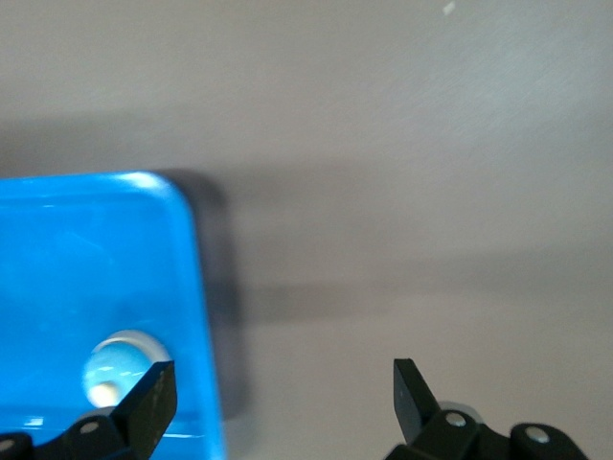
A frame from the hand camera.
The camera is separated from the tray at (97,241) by 0.296 m.
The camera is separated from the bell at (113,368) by 0.283 m.
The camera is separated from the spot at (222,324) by 0.300 m.
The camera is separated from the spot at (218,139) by 0.266 m.
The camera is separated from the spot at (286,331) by 0.294 m.
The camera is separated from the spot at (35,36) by 0.266 m.
